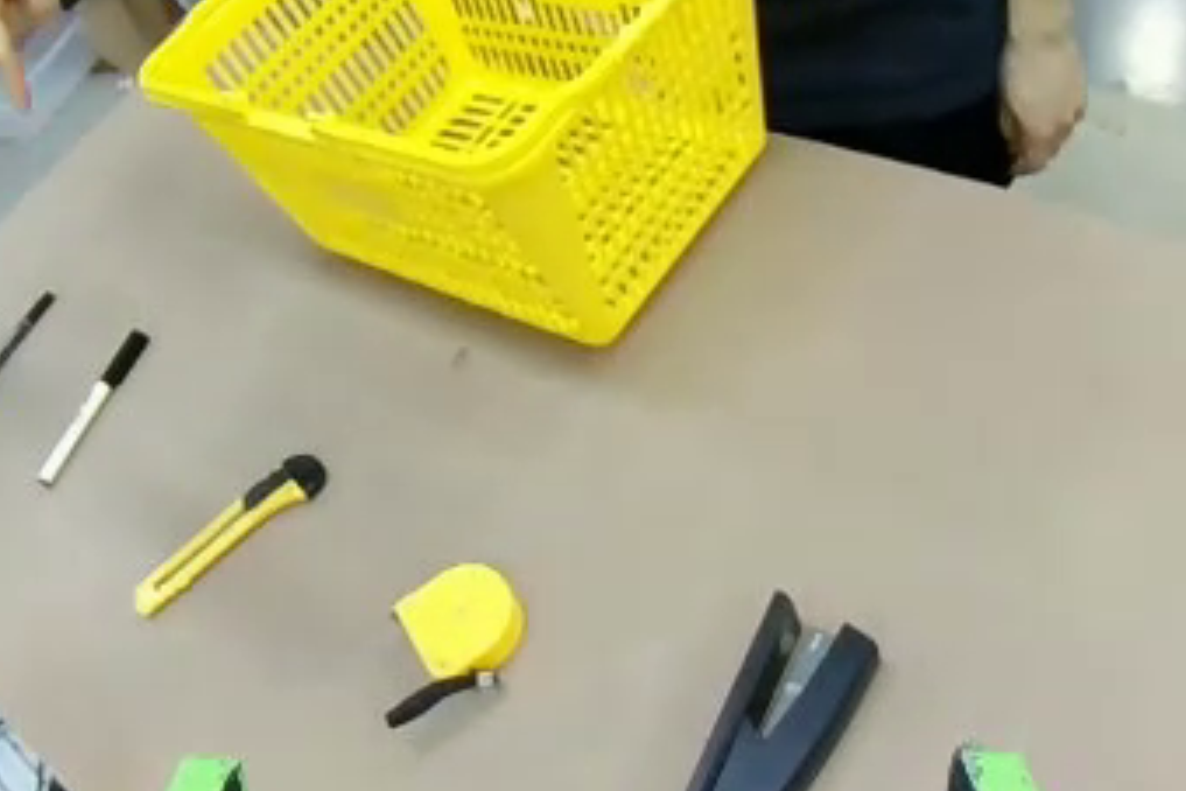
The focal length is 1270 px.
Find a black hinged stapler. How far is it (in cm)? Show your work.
Pixel: (799, 691)
Opposite edges: (721, 708), (824, 760)
Apparent size = √((824 − 721)² + (760 − 708)²) = 115 px
Real size ≈ 5.1 cm
Depth = focal length × real size / apparent size = 1270 × 5.1 / 115 = 56.3 cm
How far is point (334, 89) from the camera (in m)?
0.88
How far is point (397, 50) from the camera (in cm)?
91.3
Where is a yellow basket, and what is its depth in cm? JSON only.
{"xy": [488, 71], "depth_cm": 94.2}
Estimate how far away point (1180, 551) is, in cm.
54.8
